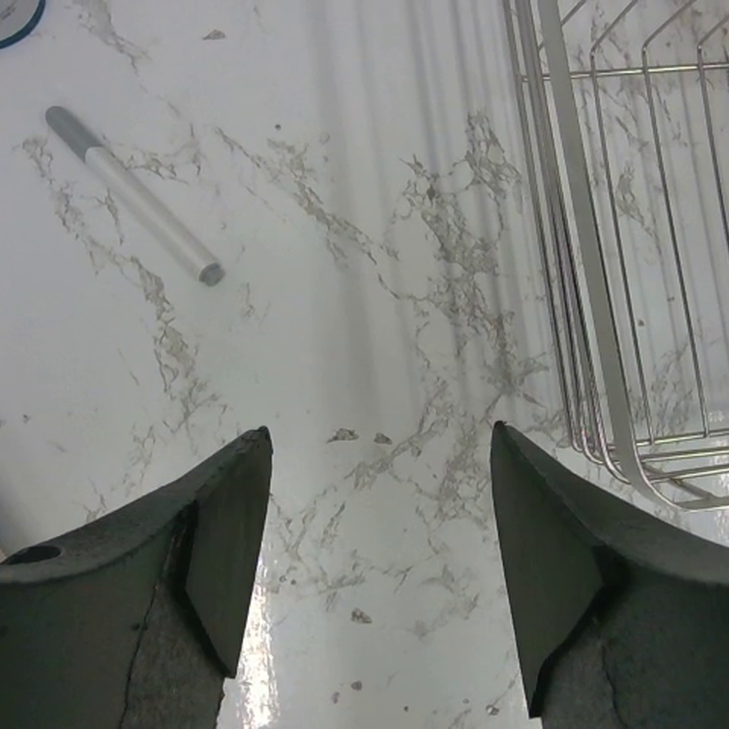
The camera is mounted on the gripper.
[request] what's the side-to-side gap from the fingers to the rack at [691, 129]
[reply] For the rack at [691, 129]: 17.9cm to the right.
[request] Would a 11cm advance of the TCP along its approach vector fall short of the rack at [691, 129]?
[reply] Yes
